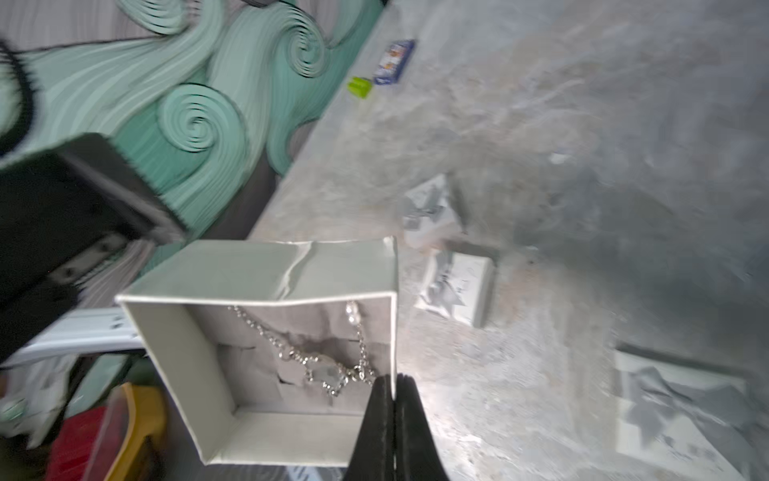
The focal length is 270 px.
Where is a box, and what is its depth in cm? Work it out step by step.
Pixel: (457, 274)
Edge pixels: (424, 278), (487, 294)
Size in pixels = sqrt((487 - 424)^2 + (294 - 278)^2) = 65 px
Physical size: about 7.9 cm
Distance = focal length * physical size / size in pixels = 270 * 7.9 / 65 = 32.8 cm
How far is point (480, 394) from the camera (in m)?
0.291
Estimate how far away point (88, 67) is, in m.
0.447
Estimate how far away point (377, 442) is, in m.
0.065
